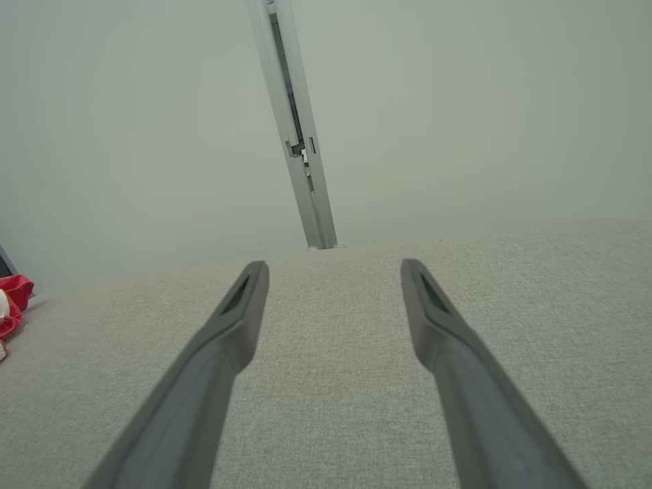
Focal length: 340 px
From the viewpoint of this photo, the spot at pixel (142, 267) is 93.8cm away.
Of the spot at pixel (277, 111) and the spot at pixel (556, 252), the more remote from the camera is the spot at pixel (277, 111).
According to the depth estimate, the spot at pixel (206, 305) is 41.4cm from the camera.
